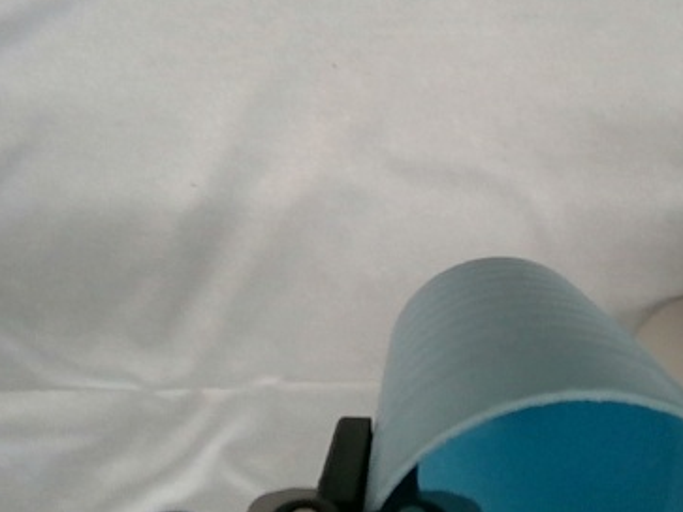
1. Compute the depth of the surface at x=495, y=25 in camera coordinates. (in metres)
0.387 metres.
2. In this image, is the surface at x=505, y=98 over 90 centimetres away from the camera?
No.
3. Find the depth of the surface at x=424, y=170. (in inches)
16.1 inches.
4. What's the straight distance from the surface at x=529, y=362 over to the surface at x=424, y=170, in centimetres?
29.2 centimetres.
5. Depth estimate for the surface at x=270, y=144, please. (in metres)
0.408 metres.
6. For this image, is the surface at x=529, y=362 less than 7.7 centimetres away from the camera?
No.
